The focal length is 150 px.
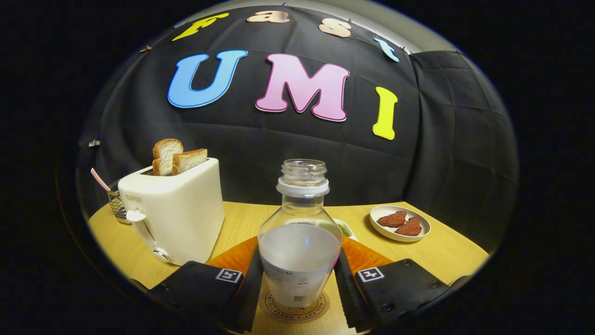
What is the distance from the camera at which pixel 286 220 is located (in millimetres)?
97

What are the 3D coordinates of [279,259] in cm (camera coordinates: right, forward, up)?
(-1.4, 8.3, -6.3)

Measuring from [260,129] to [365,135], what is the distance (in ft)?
1.405

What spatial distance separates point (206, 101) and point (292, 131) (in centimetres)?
33.7

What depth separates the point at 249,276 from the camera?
0.069 metres

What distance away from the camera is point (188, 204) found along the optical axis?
0.484 ft

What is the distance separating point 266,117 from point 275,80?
171mm

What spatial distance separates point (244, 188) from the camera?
50.1 centimetres

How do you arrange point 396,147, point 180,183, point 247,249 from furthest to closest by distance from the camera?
point 396,147
point 180,183
point 247,249

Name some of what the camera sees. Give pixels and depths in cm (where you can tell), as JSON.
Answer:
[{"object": "wooden worktop", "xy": [446, 253]}, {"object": "single clear bottle", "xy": [299, 241]}, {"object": "orange mat", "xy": [236, 256], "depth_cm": 9.1}]

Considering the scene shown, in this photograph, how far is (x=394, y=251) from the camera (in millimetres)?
243

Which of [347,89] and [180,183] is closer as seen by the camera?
[180,183]

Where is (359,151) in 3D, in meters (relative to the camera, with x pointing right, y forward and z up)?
(0.242, 0.604, 0.107)

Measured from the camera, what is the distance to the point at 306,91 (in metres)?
0.480

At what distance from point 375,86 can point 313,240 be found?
31.34 inches

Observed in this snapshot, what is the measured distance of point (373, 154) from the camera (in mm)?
632

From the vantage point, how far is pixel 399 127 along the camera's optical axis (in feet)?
2.143

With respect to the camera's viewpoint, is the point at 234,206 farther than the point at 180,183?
Yes
